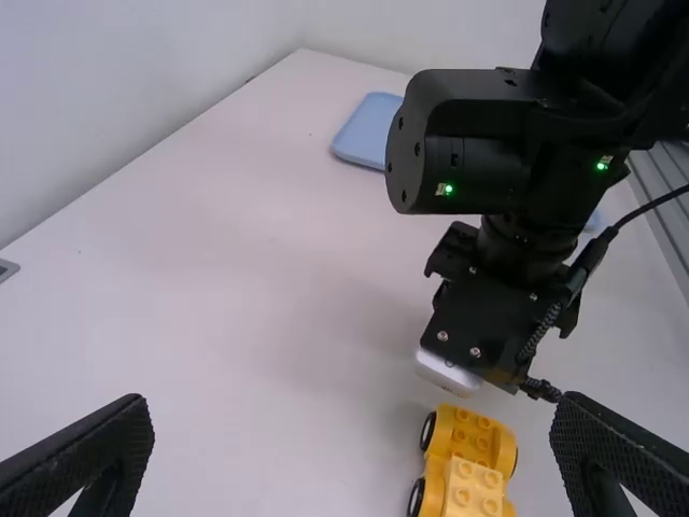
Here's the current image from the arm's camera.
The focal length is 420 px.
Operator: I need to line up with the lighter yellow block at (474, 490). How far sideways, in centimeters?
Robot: 7.0 centimeters right
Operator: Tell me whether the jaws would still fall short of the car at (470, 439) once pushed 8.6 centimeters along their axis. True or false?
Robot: true
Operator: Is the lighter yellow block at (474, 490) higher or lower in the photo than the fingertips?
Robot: lower
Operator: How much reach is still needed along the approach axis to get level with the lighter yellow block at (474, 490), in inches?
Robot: 3.6 inches
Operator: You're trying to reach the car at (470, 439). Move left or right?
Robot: right
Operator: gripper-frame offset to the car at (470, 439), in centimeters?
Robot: 8.0 centimeters right, 16.4 centimeters down, 13.5 centimeters forward
